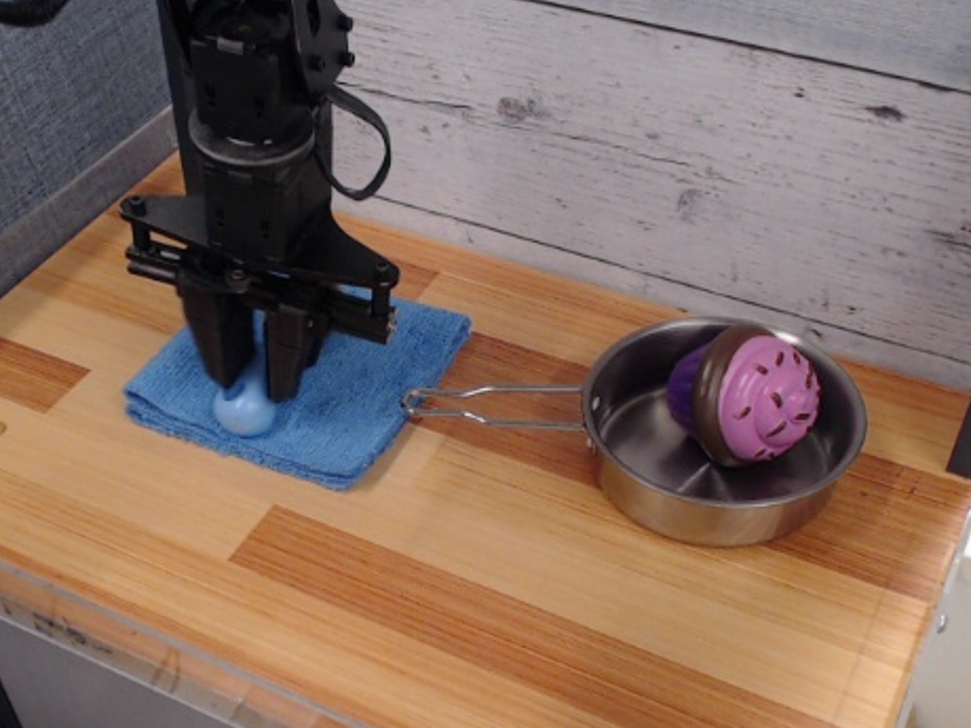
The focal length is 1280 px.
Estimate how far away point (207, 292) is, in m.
0.452
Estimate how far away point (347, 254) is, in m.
0.444
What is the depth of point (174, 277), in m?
0.467
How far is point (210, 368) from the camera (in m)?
0.481
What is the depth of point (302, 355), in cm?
46.0
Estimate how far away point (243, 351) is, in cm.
49.3
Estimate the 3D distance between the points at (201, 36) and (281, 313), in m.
0.099
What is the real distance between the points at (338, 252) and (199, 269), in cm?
5.2
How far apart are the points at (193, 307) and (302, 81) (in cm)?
10.3
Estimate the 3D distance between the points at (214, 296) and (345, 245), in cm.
5.0
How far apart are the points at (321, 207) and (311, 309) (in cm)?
3.9
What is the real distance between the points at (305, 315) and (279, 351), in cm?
2.1
